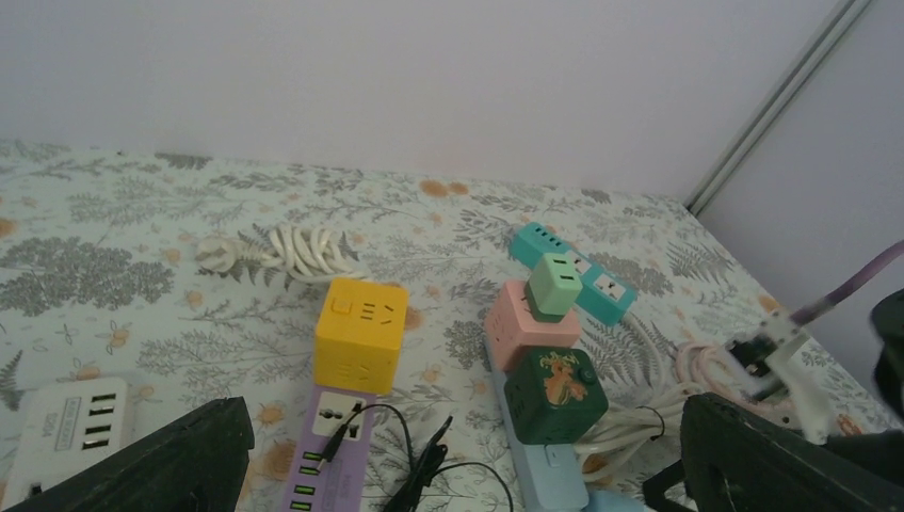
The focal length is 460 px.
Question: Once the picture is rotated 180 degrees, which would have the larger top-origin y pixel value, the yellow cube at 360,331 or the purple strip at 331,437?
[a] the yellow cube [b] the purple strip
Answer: [a]

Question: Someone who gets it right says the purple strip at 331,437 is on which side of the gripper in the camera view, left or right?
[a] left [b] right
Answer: [a]

